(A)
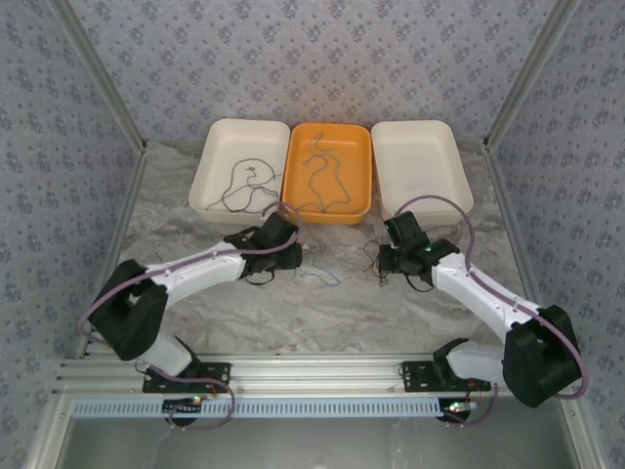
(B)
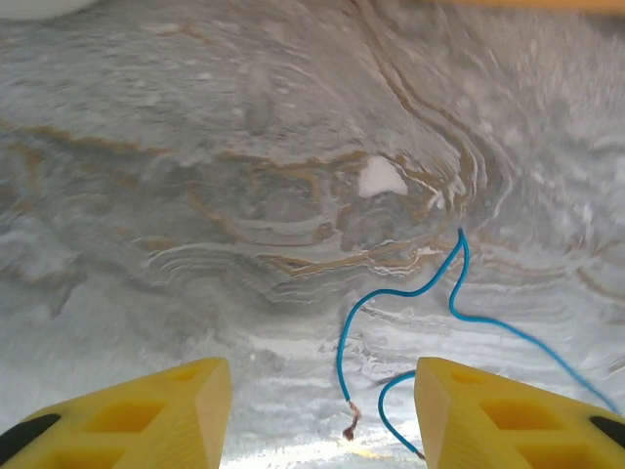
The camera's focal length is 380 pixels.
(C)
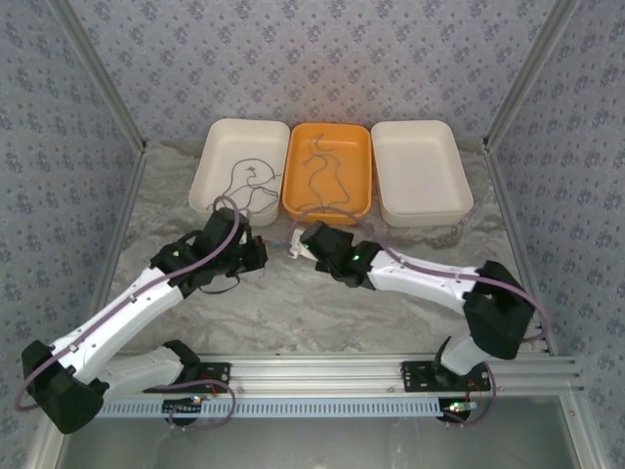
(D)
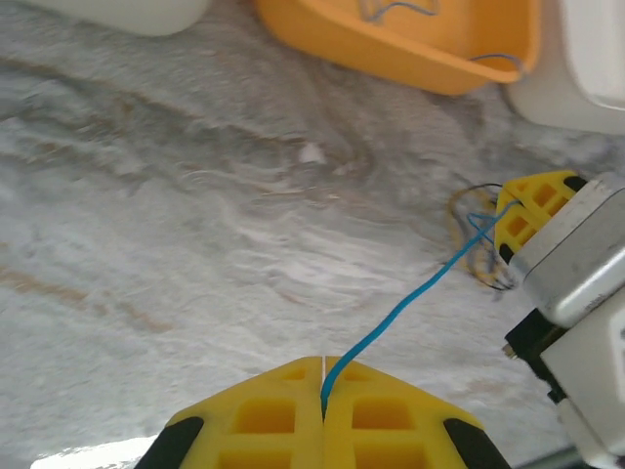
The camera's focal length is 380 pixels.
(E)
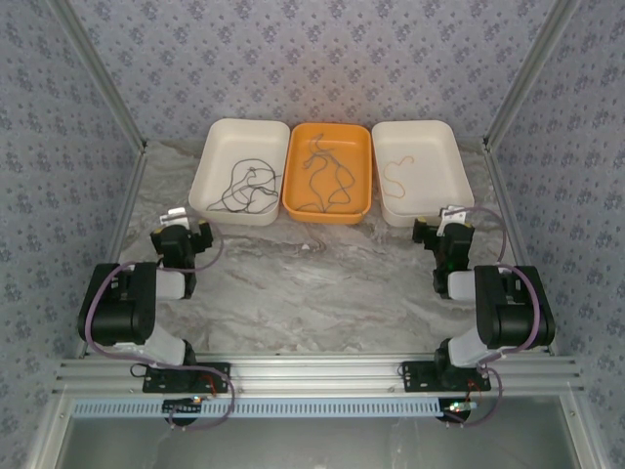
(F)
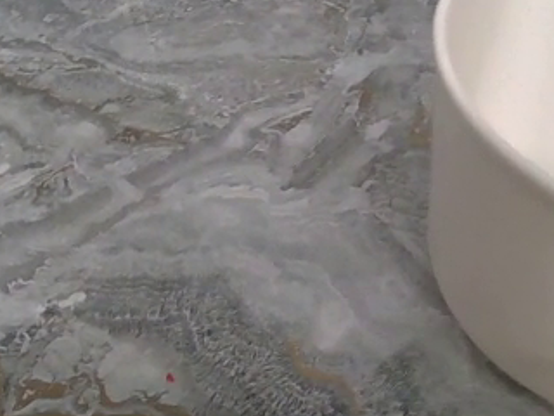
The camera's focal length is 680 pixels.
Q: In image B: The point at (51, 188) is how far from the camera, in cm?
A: 13.9
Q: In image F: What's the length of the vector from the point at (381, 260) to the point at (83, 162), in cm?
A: 10.4
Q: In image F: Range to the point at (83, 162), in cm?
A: 22.4
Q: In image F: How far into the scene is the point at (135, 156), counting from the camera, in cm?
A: 22.4
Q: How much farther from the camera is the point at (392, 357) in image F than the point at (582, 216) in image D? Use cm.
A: 6.4
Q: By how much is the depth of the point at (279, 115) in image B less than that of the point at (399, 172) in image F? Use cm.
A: 5.6
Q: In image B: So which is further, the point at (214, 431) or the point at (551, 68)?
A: point at (551, 68)
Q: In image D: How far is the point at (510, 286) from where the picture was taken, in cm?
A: 38.8
